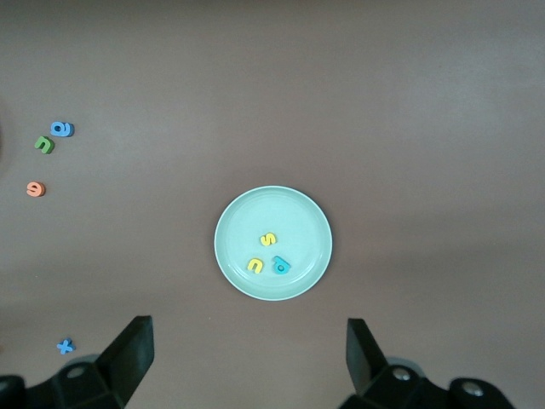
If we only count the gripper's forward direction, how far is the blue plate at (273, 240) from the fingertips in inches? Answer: Around 15.8 inches.
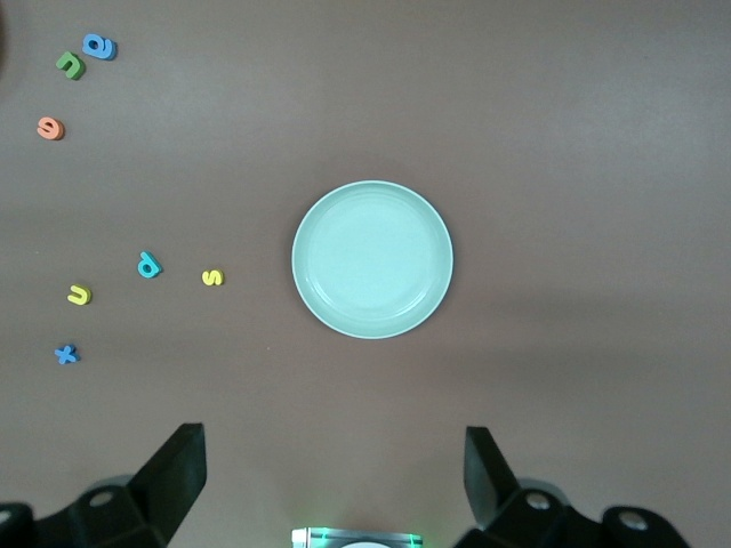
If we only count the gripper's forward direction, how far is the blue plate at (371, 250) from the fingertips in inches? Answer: Around 15.9 inches.
